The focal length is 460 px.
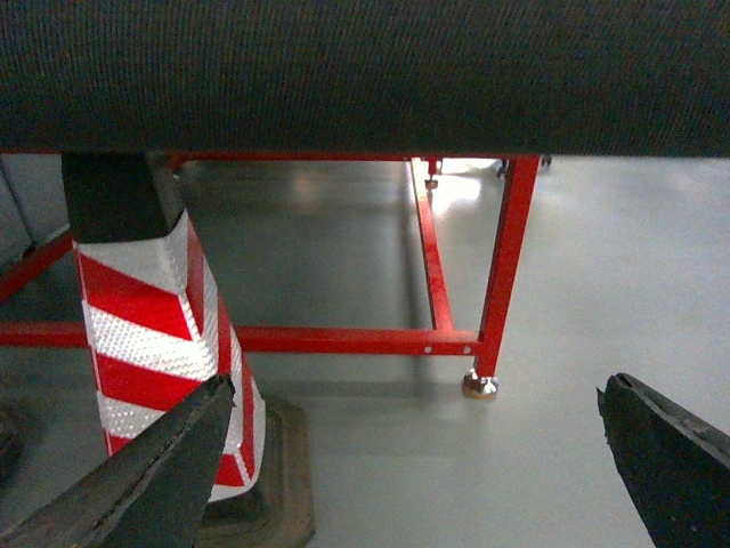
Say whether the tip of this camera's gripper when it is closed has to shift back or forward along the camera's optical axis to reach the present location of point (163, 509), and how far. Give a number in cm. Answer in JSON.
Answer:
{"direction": "back", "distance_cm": 2.4}

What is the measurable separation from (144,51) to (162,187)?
1.476ft

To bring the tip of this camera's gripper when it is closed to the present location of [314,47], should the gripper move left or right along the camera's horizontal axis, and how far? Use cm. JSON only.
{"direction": "left", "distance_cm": 2.5}

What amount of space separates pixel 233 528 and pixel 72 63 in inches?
30.18

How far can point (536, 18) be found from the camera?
0.395ft

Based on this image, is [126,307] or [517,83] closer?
[517,83]

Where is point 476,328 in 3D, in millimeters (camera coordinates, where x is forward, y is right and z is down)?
(1212, 275, 117)

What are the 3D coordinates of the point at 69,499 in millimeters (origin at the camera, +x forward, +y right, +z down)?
(68, -45, 32)

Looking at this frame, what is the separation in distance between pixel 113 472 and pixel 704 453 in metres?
0.095

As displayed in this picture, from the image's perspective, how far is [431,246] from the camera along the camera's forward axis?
130.3 centimetres

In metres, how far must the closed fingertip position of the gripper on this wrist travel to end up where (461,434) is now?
0.896

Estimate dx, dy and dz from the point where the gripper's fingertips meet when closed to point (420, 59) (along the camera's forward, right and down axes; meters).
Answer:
(0.022, 0.004, -0.084)

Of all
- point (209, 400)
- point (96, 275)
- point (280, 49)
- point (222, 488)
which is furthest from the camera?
point (222, 488)

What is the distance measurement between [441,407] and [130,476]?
969mm

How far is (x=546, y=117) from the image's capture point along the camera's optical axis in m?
0.135

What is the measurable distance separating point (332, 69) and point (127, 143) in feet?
0.269

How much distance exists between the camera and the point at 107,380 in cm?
58.5

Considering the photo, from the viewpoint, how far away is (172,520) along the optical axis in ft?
0.261

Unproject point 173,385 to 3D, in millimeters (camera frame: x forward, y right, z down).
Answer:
(603, -263, 134)

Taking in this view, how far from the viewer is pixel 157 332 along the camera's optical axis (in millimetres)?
571

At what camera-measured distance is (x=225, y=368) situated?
667 millimetres

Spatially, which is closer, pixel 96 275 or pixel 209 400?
pixel 209 400

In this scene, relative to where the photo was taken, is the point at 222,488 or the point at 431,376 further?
the point at 431,376

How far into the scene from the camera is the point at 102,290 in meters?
0.539

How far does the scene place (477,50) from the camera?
0.123m

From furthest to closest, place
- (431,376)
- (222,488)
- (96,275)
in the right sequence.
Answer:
(431,376), (222,488), (96,275)

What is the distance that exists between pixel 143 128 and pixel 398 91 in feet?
0.267
